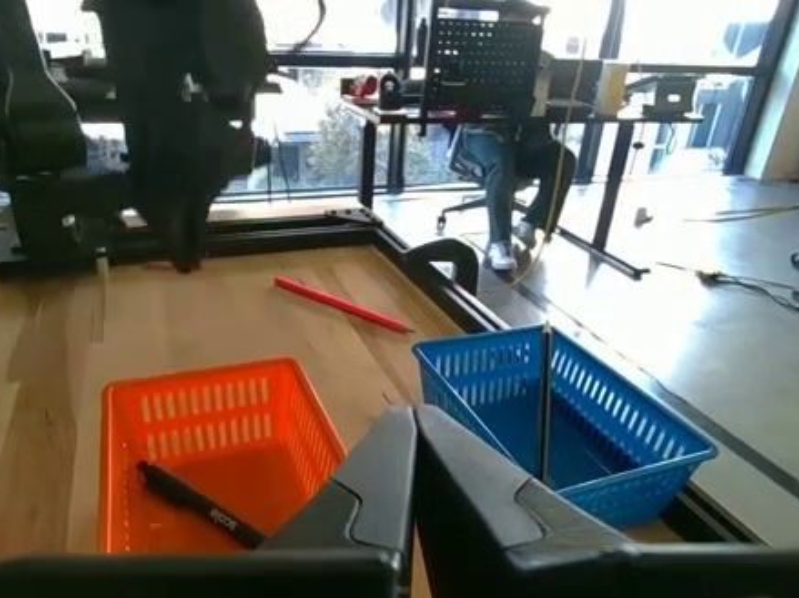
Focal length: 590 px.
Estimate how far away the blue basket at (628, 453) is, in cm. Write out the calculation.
Real size ≈ 16.1 cm
Edge pixels: (451, 338), (676, 493)
Size in pixels = √((676 − 451)² + (493 − 338)²) = 273 px
Distance from the camera = focal length × real size ÷ size in pixels = 590 × 16.1 ÷ 273 = 34.8 cm
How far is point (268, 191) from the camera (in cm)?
345.8
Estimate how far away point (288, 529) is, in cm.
6.2
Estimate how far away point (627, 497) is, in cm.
30.2
